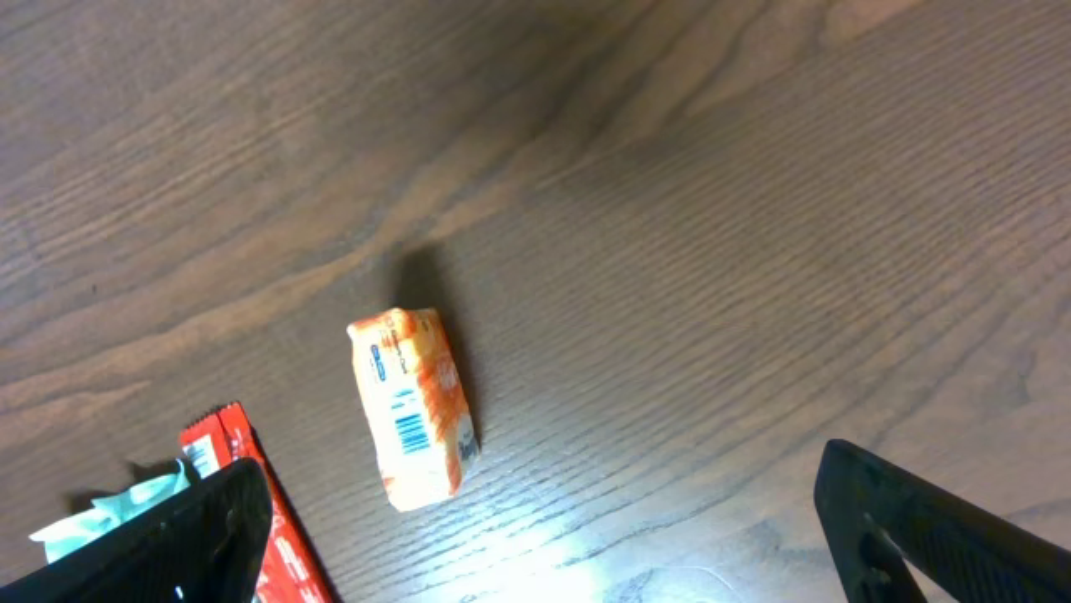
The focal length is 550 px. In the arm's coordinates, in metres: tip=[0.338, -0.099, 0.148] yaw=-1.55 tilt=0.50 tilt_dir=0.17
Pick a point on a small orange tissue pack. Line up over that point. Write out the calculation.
Small orange tissue pack: at (414, 402)
Spot straight below the gripper: (559, 396)
Error right in the image ~ -0.053 m
Error up in the image ~ 0.003 m
Image right, in the arm's axes = (cos(yaw), sin(yaw)) = (cos(-1.55), sin(-1.55)) = (0.021, -1.000)
Image up, in the arm's axes = (-sin(yaw), cos(yaw)) = (1.000, 0.021)
Move = error right * image right + error up * image up = -0.053 * (0.021, -1.000) + 0.003 * (1.000, 0.021) = (0.002, 0.053) m
Goal = tip + move = (0.338, -0.099) + (0.002, 0.053) = (0.340, -0.046) m
Distance to move = sqrt(0.002**2 + 0.053**2) = 0.053 m
Lined up before moving (within 0.02 m)? 0.053 >= 0.02, so no
